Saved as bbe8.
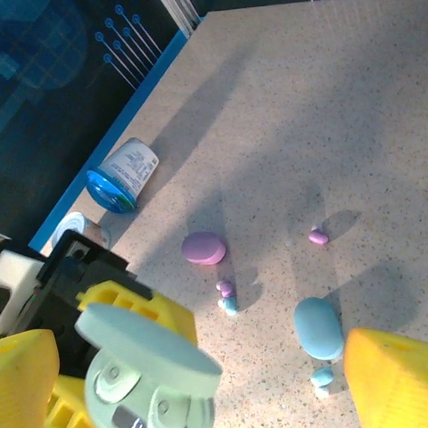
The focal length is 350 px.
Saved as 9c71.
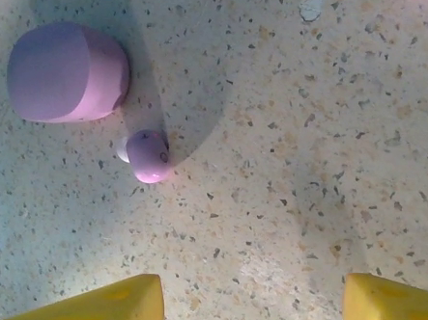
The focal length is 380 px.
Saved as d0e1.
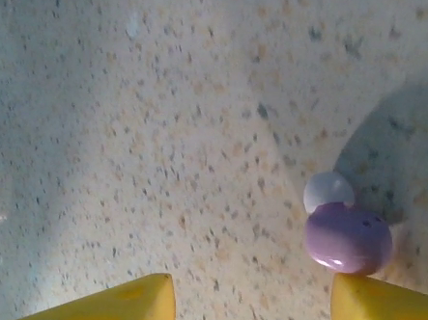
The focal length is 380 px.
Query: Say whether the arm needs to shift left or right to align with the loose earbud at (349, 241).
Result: Right
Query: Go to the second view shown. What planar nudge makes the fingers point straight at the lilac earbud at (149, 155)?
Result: Left: 3.9 centimeters and up: 0.7 centimeters
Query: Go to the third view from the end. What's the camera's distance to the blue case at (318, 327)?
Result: 33.2 centimeters
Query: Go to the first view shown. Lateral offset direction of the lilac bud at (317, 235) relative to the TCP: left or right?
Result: Right
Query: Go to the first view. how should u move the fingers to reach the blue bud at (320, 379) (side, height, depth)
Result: Right: 11.5 centimeters, down: 20.6 centimeters and forward: 15.5 centimeters
